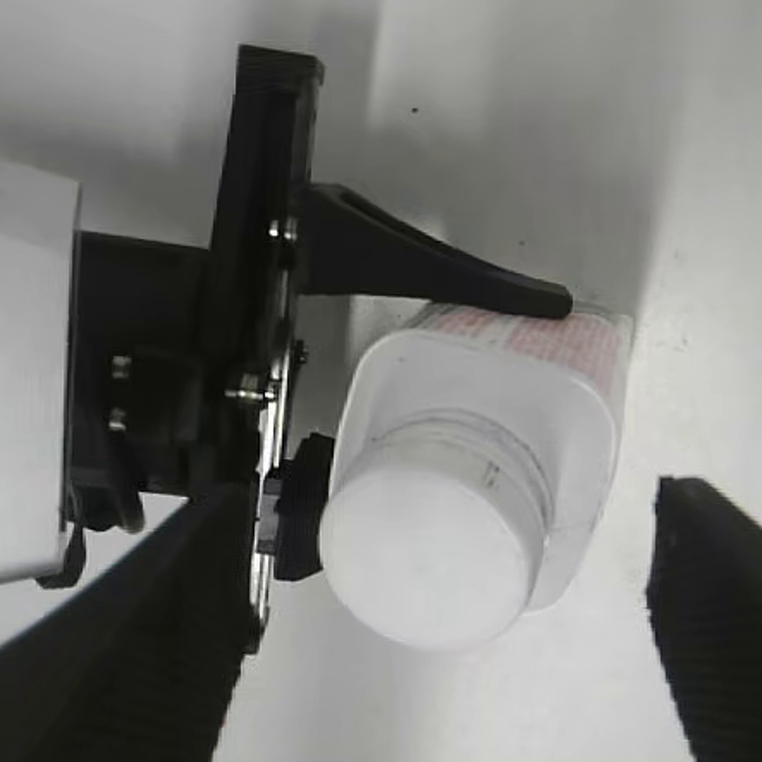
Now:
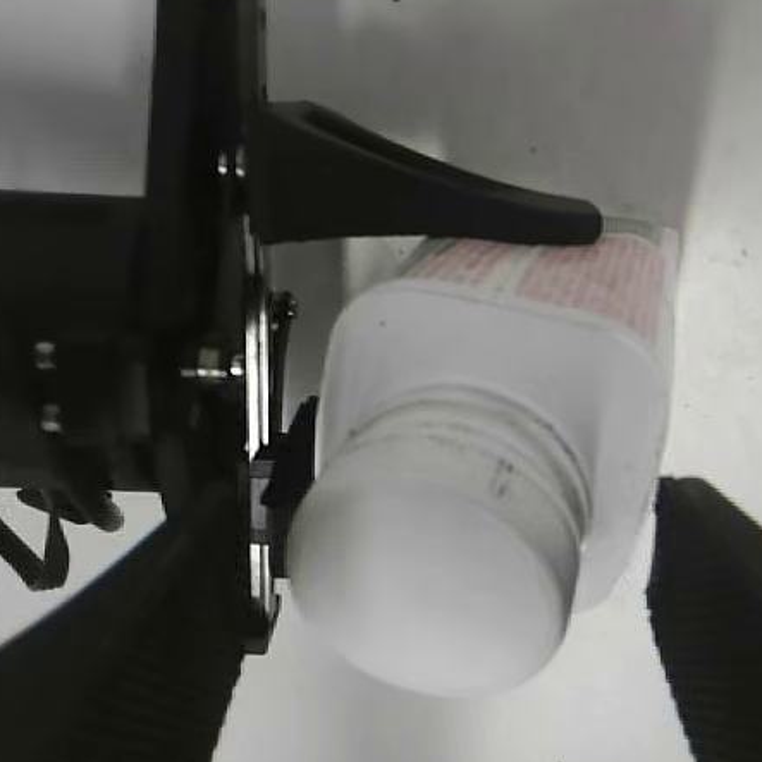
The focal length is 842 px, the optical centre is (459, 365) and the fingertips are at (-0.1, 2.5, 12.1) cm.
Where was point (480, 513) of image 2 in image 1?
[475, 497]
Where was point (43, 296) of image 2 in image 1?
[122, 320]
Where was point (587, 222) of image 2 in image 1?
[561, 301]
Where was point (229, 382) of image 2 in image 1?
[260, 406]
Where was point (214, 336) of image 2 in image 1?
[253, 366]
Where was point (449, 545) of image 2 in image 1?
[450, 521]
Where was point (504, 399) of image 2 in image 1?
[494, 423]
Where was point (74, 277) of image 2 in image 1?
[148, 307]
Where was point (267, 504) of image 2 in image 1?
[279, 512]
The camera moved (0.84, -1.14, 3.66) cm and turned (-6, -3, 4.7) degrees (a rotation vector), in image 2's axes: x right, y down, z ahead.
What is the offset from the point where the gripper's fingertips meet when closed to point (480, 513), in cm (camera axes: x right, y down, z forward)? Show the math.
Same point in image 1: (475, 497)
Lens distortion: small
Corrected for the turn = (475, 497) rotated by (6, 3, -4.7) degrees = (526, 405)
Shift in y = 405 − 513 = -108 px
Pixels from centre = 405 − 365 = 40 px
Depth = (focal length × move down − pixels from centre × move ahead) / shift = (842 × (-1.14) − 40 × 3.66) / (-108) = (-959.88 − 146.4) / (-108) = -1106.28 / (-108) = 10.2 cm
Right of the camera = (x − centre x) × depth / focal length = (480 − 459) × 10.2 / 842 = 0.3 cm
Down from the camera = (y − centre y) × depth / focal length = (513 − 365) × 10.2 / 842 = 1.8 cm
From the fingertips = (right, down, depth) − fingertips = (0.3, 1.8, 10.2) − (-0.1, 2.5, 12.1) = (0.4, -0.7, -1.9) cm
Would the fingertips close on that exact spot? maybe
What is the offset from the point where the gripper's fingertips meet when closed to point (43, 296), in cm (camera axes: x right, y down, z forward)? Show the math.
Same point in image 1: (122, 320)
Lens distortion: small
Corrected for the turn = (122, 320) rotated by (6, 3, -4.7) degrees = (163, 258)
Shift in x = 163 − 43 = 120 px
Pixels from centre = 163 − 459 = -296 px
Depth = (focal length × move right − pixels from centre × move ahead) / shift = (842 × 0.84 − (-296) × 3.66) / 120 = (707.28 − (-1083.36)) / 120 = 1790.64 / 120 = 14.9 cm
Right of the camera = (x − centre x) × depth / focal length = (43 − 459) × 14.9 / 842 = -7.4 cm
Down from the camera = (y − centre y) × depth / focal length = (296 − 365) × 14.9 / 842 = -1.2 cm
From the fingertips = (right, down, depth) − fingertips = (-7.4, -1.2, 14.9) − (-0.1, 2.5, 12.1) = (-7.3, -3.7, 2.8) cm
Would the fingertips close on that exact spot? no
